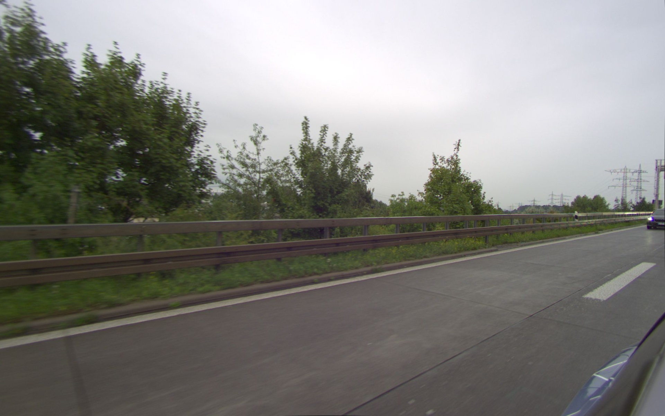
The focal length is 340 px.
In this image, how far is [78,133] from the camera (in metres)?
9.02

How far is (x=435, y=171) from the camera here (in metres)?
24.0

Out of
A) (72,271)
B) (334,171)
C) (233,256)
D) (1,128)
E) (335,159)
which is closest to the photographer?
(72,271)

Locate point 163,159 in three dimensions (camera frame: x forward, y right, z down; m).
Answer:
(9.98, -4.78, -1.24)

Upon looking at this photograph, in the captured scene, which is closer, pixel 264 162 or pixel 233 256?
pixel 233 256

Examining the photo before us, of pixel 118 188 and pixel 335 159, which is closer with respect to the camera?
pixel 118 188

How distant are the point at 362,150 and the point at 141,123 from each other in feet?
29.8

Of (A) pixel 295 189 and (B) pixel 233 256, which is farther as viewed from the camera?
(A) pixel 295 189

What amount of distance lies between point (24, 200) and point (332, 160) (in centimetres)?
930

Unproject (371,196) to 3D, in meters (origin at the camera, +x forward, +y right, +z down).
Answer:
(60.86, 7.75, -1.31)

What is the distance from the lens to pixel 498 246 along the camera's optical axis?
12.3 metres

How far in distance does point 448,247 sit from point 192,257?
297 inches

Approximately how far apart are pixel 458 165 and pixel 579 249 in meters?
11.7

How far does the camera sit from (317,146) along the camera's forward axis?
46.1 feet

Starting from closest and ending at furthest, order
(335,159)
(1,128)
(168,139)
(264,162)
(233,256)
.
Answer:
(233,256) < (1,128) < (168,139) < (335,159) < (264,162)

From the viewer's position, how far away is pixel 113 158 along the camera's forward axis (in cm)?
968

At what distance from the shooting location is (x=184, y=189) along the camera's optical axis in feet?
34.0

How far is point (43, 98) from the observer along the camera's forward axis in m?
8.31

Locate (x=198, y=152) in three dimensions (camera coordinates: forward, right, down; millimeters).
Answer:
(11872, -4482, -1706)

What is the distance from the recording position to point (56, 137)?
31.2 feet

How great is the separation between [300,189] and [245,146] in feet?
13.5

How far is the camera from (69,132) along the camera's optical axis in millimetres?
9170

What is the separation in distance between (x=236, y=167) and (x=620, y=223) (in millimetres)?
28971
